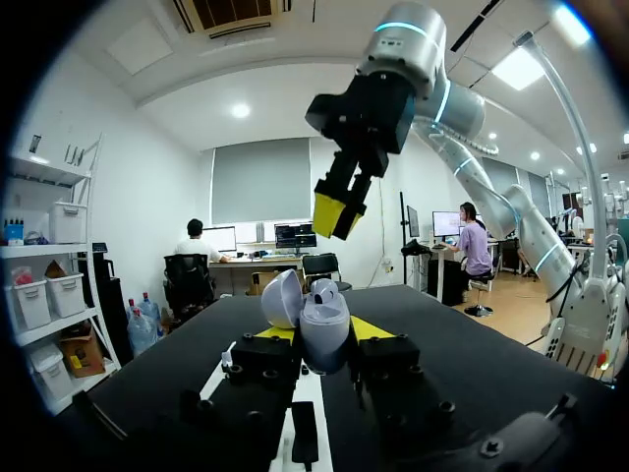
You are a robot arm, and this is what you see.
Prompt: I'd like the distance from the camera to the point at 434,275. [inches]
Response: Maybe 93 in.

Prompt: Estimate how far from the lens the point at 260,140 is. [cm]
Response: 284 cm, roughly.

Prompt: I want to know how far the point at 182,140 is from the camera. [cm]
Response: Its depth is about 223 cm.

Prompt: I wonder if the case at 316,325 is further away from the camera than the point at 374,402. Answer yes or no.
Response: Yes

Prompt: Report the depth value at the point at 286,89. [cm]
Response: I'd say 171 cm.

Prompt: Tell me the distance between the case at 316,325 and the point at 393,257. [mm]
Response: ~3121 mm

